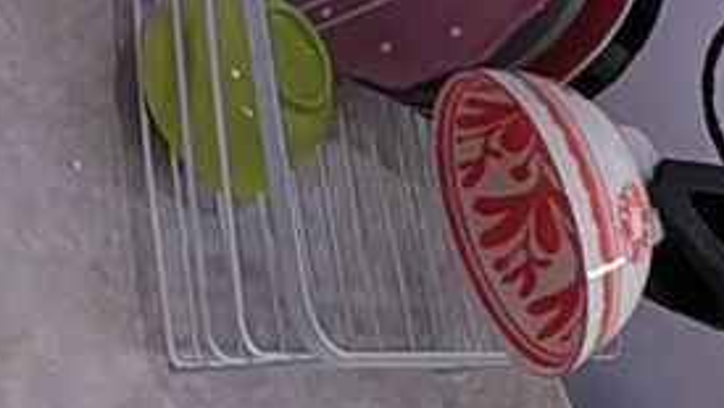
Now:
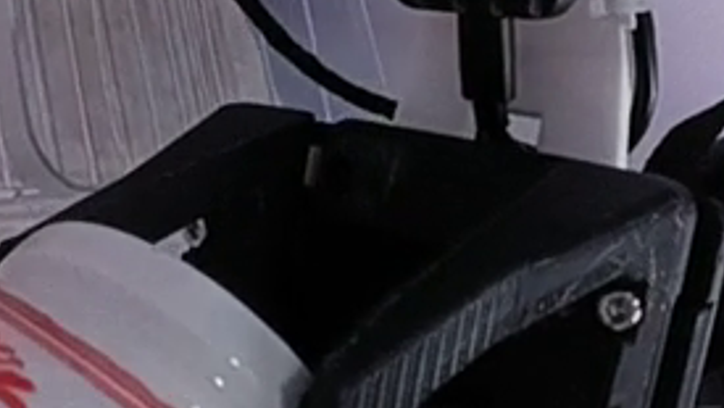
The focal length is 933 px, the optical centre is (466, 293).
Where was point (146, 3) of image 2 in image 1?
[397, 200]
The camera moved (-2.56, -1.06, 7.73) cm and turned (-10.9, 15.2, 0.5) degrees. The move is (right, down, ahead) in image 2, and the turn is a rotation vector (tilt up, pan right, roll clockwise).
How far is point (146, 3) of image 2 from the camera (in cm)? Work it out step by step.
In image 1: (397, 200)
Lens distortion: too large to triangulate
Depth ≈ 50.8 cm
